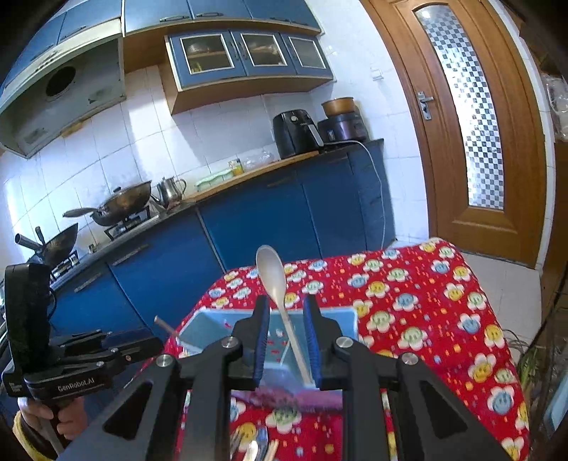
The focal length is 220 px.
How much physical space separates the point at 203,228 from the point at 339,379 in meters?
0.74

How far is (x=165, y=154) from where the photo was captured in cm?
100.6

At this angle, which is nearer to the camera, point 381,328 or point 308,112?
point 381,328

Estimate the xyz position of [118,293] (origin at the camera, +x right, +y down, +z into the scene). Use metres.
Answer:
(-0.573, 0.163, 0.577)

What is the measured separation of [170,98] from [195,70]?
0.23 m

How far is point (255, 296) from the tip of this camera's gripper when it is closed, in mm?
323

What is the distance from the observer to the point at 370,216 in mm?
1299

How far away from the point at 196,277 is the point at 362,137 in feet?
4.09

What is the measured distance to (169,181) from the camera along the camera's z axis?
3.186 feet

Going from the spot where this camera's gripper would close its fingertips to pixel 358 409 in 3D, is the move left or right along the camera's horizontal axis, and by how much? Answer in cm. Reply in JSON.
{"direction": "right", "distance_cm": 2.0}

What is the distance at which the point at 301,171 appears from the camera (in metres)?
0.93

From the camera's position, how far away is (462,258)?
314 millimetres

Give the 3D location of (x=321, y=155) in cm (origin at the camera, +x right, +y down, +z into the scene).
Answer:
(17.2, -42.6, 94.5)

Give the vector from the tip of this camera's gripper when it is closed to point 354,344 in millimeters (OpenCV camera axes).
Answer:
(27, 3, -51)

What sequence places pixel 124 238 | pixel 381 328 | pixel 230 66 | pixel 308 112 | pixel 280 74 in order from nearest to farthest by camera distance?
pixel 381 328
pixel 124 238
pixel 230 66
pixel 280 74
pixel 308 112

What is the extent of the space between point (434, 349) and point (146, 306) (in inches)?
32.04

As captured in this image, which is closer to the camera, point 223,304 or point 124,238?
point 223,304

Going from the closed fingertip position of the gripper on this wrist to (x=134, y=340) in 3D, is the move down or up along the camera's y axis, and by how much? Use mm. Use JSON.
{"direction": "down", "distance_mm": 45}

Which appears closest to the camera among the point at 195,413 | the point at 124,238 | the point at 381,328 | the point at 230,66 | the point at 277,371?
the point at 195,413

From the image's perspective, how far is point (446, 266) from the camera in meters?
0.32

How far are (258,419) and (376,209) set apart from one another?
137.1cm

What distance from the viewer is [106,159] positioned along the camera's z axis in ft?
2.66

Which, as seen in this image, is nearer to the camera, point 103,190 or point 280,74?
point 103,190

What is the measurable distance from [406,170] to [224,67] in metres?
1.26

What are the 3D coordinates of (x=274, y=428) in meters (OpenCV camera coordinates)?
(-0.011, 0.203, 0.179)

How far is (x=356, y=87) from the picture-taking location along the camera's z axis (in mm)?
1142

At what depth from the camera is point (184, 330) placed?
226mm
